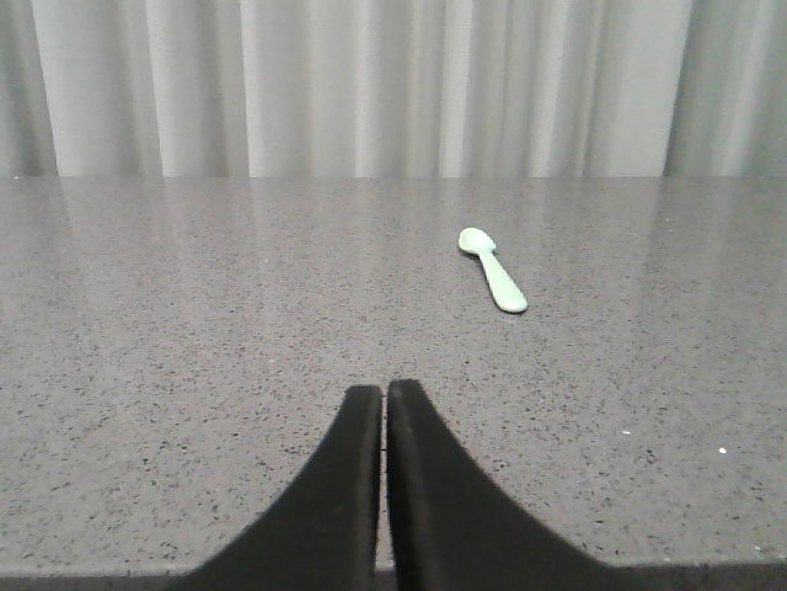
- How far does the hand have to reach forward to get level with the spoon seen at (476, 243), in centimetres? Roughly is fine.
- 42 centimetres
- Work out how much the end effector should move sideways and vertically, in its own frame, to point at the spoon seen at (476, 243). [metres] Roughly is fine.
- 0.09 metres right; 0.11 metres down
